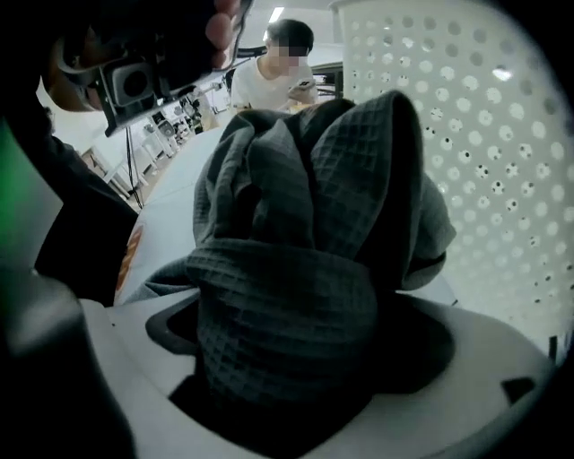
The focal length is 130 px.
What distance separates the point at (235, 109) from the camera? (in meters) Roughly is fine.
0.65 meters
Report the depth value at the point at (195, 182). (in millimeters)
233 millimeters
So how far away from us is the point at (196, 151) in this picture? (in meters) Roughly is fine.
0.33 meters
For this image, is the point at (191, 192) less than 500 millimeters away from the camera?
yep
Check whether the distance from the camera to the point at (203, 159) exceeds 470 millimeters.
nope
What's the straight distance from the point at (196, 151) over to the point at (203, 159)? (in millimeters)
97 millimeters
